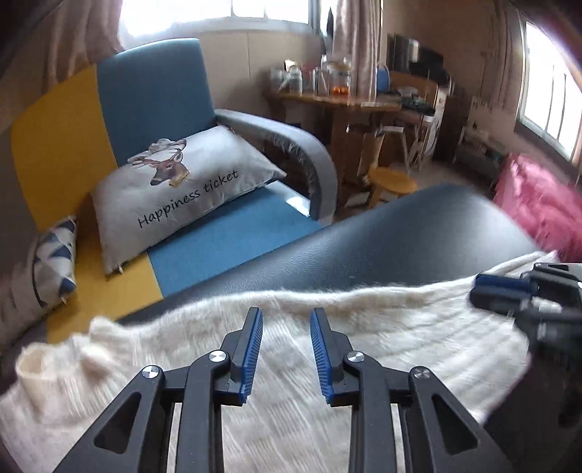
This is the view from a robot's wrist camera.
Find the distance between the spot at pixel 355,342 and the spot at pixel 198,137. In cm, please. No need to be exact. ~67 cm.
distance camera the spot at pixel 192,332
In cm, please. No need to be exact. ~14 cm.
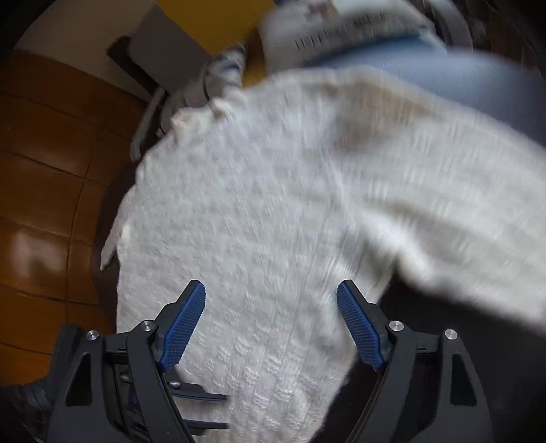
Find the distance between the spot at pixel 233,299 and the spot at pixel 297,349. In cm, please. No need to be exact. ~7 cm.
distance camera the spot at pixel 260,352
In cm, please. No need to be exact. ~14 cm.
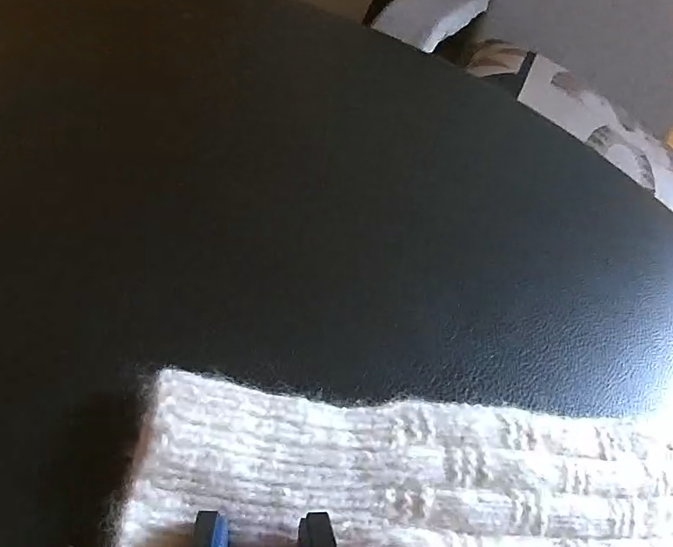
Find the distance between the spot at pixel 473,163 and the spot at pixel 31,138. In cm, please. No need to be exact. ~18 cm.
distance camera the spot at pixel 229,173
In cm, please. No need to be exact. ~18 cm.
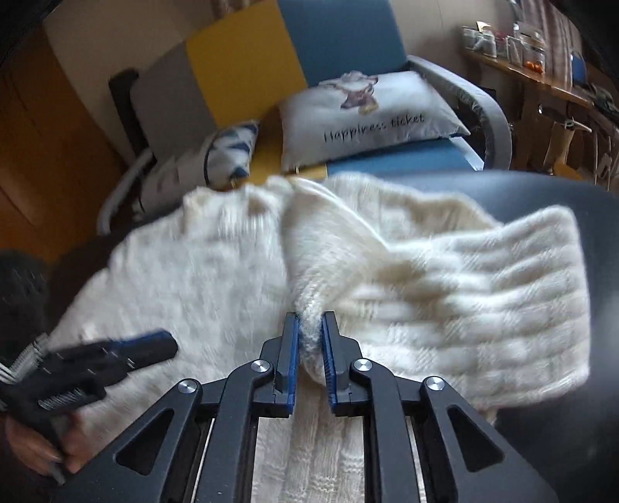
Find the distance between the spot at pixel 495,263 and the spot at pixel 503,202. In cm, please. No need to be exact. ~11 cm.
distance camera the spot at pixel 503,202
In cm, please. No need to be exact. ~17 cm.
